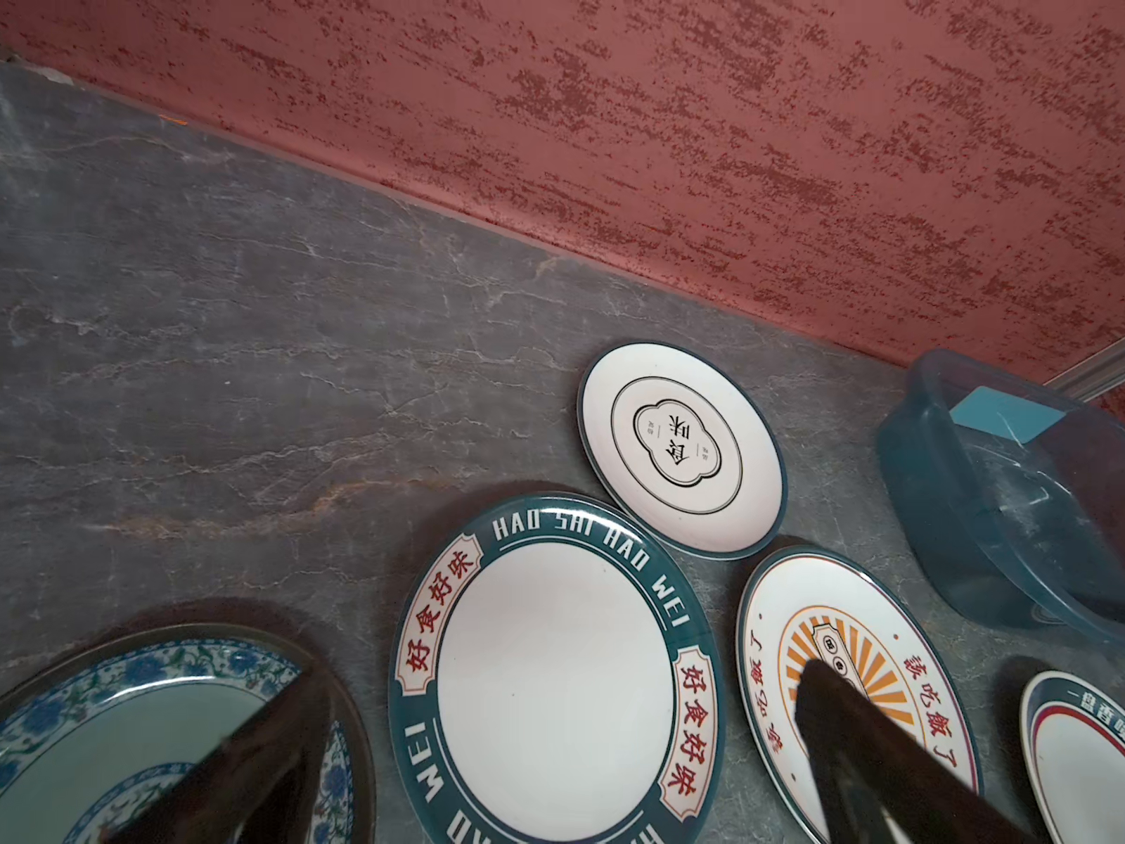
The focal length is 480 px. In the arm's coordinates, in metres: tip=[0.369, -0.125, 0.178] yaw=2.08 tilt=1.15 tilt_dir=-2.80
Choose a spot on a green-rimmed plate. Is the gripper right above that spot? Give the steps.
Green-rimmed plate: pixel (553, 679)
Spot straight below the gripper: (435, 761)
Gap right in the image ≈ 0.058 m
Gap up in the image ≈ 0.036 m
Image right, in the arm's axes = (cos(yaw), sin(yaw)) = (cos(2.08), sin(2.08)) = (-0.487, 0.873)
Image up, in the arm's axes = (-sin(yaw), cos(yaw)) = (-0.873, -0.487)
Move = gap right * image right + gap up * image up = 0.058 * (-0.487, 0.873) + 0.036 * (-0.873, -0.487) = (-0.060, 0.033) m
New position = tip + move = (0.369, -0.125) + (-0.060, 0.033) = (0.309, -0.092) m
Distance to move = sqrt((-0.060)^2 + 0.033^2) = 0.068 m
Lined up (within 0.02 m)? 0.068 >= 0.02, so no
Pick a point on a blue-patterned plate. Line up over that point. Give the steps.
Blue-patterned plate: pixel (78, 730)
Spot straight below the gripper: (435, 761)
Gap right in the image ≈ -0.135 m
Gap up in the image ≈ 0.008 m
Image right, in the arm's axes = (cos(yaw), sin(yaw)) = (cos(2.08), sin(2.08)) = (-0.487, 0.873)
Image up, in the arm's axes = (-sin(yaw), cos(yaw)) = (-0.873, -0.487)
Move = gap right * image right + gap up * image up = -0.135 * (-0.487, 0.873) + 0.008 * (-0.873, -0.487) = (0.059, -0.122) m
New position = tip + move = (0.369, -0.125) + (0.059, -0.122) = (0.428, -0.247) m
Distance to move = sqrt(0.059^2 + (-0.122)^2) = 0.136 m
Lined up before the move (within 0.02 m)? 0.136 >= 0.02, so no
